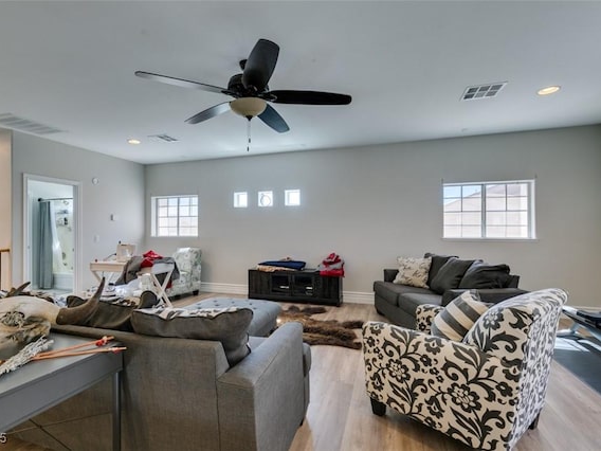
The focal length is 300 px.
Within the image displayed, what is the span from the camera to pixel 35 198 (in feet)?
20.2

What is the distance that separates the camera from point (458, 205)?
16.3 ft

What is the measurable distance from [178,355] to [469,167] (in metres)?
4.94

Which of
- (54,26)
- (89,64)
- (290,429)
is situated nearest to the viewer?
(290,429)

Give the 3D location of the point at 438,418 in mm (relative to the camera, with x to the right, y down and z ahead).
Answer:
(787, 1107, 1779)

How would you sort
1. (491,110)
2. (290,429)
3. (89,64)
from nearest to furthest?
(290,429) → (89,64) → (491,110)

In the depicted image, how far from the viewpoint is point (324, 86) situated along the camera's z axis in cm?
303

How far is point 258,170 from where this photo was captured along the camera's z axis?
580cm

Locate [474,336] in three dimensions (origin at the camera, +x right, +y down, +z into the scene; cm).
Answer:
(96, 61, 173)

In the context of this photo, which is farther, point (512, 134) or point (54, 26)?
point (512, 134)

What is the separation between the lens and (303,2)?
1932 mm

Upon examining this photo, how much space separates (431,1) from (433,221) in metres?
3.52

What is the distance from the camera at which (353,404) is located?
2.23 m

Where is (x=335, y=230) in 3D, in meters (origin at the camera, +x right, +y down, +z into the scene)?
(0.61, 0.09, 5.38)

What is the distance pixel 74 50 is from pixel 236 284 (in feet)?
14.4

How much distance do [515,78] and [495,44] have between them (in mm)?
762

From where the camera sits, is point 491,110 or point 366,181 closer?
point 491,110

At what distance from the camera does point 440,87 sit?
313cm

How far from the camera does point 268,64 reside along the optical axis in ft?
6.59

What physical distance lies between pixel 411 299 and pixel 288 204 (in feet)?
9.49

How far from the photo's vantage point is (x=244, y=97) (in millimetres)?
2280

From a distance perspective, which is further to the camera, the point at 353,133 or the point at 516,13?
the point at 353,133

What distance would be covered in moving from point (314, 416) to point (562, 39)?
10.9 ft
